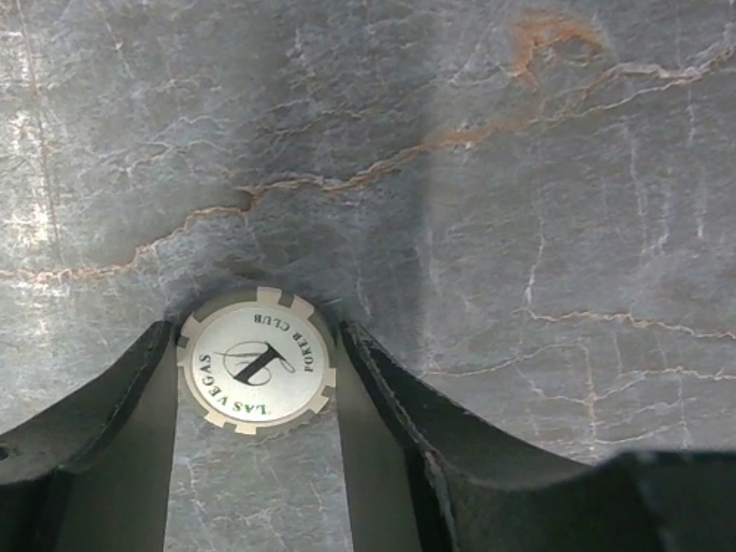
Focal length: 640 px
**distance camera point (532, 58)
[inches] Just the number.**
5.3

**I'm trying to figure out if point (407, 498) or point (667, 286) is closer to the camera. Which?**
point (407, 498)

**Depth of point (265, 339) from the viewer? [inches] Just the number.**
5.8

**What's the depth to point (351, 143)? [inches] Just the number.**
5.4

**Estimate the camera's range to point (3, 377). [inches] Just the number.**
5.8

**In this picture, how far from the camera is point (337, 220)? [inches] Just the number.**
5.6

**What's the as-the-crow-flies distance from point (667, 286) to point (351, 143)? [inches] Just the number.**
3.3

